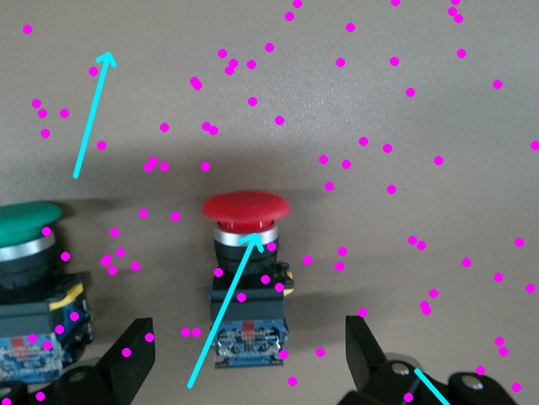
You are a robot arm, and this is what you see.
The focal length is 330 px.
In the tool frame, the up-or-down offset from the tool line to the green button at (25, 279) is 2.9cm up.
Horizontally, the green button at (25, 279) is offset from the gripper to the left.
